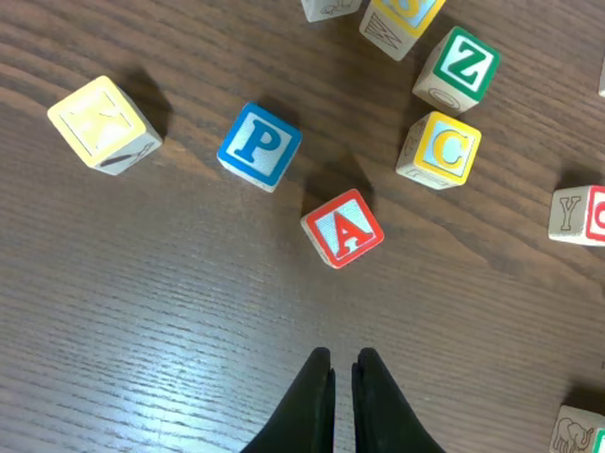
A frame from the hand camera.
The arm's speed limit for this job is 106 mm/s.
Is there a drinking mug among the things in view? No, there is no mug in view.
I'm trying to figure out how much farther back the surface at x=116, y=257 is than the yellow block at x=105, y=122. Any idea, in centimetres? ~3 centimeters
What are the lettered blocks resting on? The blocks are resting on a dark brown wood-grain surface.
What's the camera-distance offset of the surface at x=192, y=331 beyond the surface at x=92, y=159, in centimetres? ~3 centimeters
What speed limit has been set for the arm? The arm's speed limit is 106 mm/s.
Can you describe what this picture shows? Colorful alphabet blocks are scattered across a dark wood-grain surface, with the black tips of a gripper at the bottom edge.
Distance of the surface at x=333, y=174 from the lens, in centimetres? ~23 centimeters
